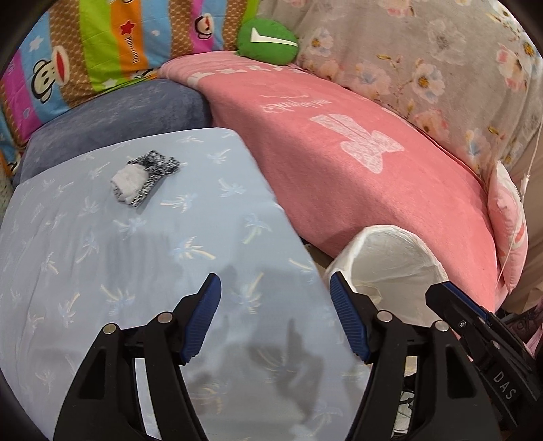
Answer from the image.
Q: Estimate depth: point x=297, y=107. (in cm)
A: 49.7 centimeters
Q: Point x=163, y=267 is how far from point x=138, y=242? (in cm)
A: 5.4 centimeters
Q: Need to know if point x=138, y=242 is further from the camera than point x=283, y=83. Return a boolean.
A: false
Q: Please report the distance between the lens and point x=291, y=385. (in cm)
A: 17.3 centimeters
